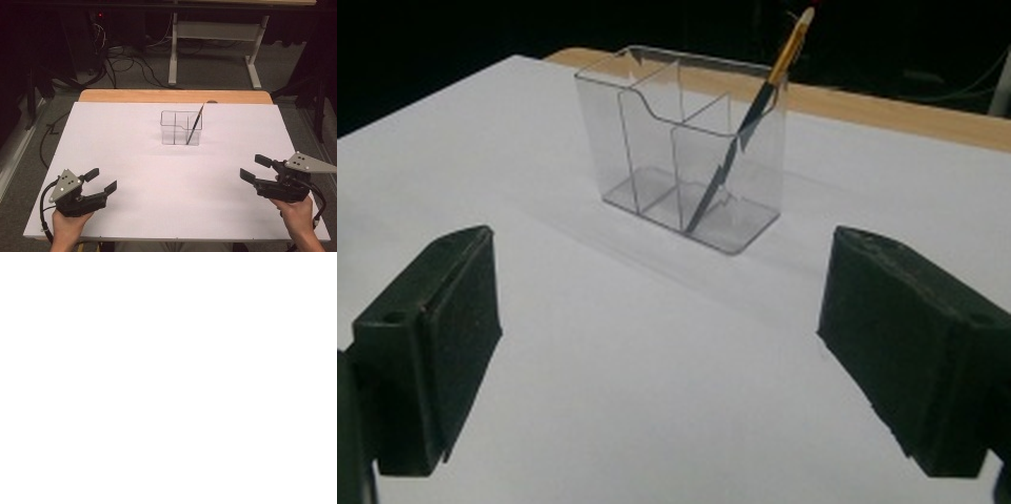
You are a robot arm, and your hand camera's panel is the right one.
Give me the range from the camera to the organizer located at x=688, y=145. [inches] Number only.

12

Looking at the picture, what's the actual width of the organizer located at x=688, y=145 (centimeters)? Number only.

13

